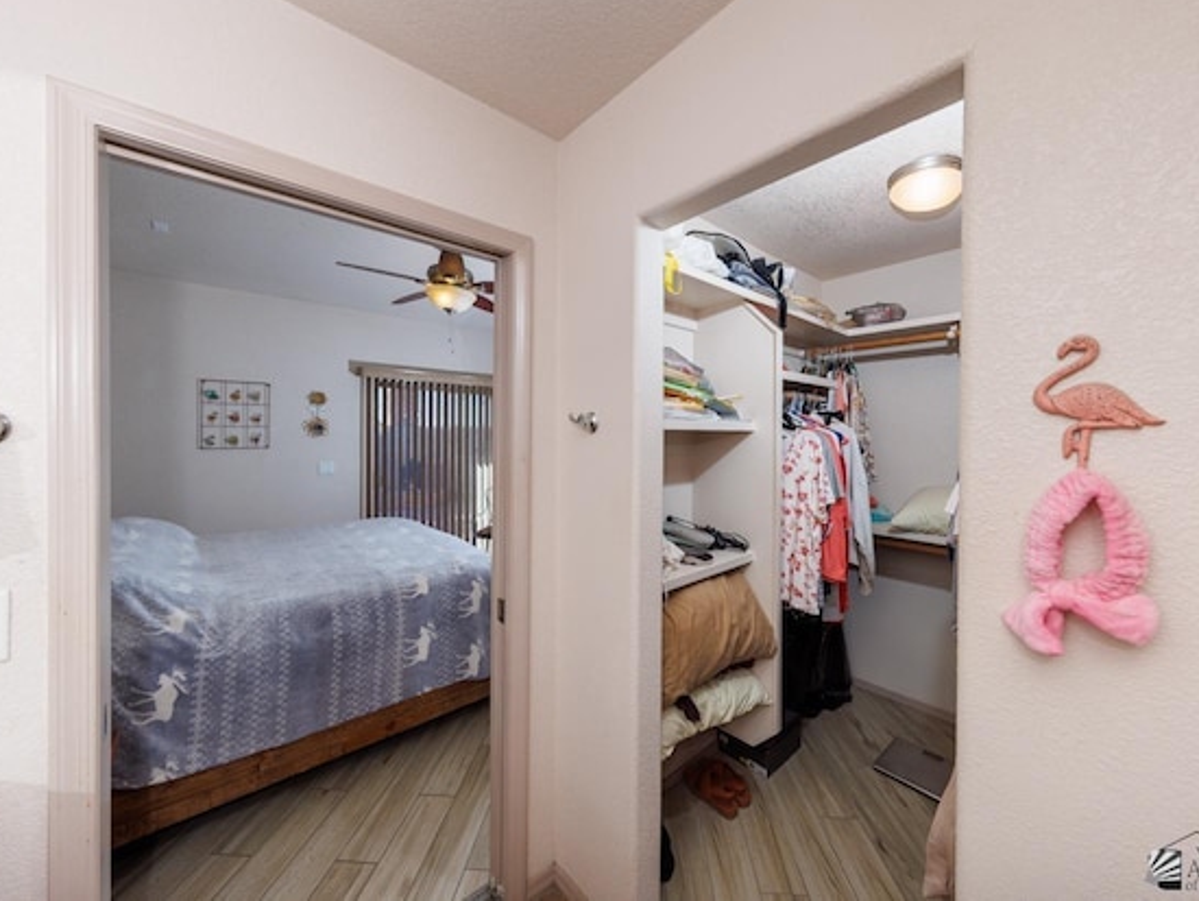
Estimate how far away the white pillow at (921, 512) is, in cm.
241.6
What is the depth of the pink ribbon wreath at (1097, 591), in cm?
60.5
